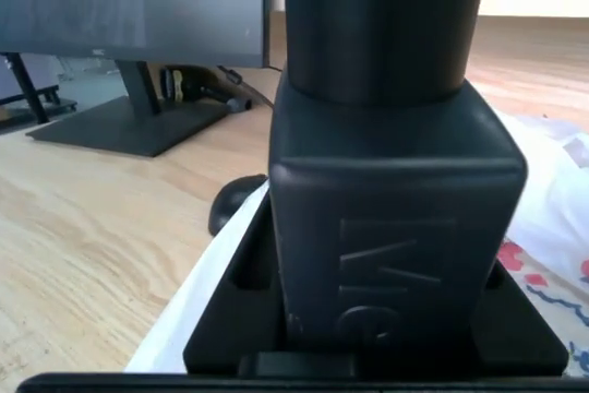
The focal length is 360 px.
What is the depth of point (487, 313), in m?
0.07
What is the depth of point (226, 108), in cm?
57.8
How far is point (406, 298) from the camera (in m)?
0.06
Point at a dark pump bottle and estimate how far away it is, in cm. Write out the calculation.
Location: (399, 165)
Edge pixels: (269, 176), (525, 176)
Span in pixels = 525 - 269 = 256 px
Actual span ≈ 3.6 cm
Distance from the camera = focal length * actual span / span in pixels = 360 * 3.6 / 256 = 5.1 cm
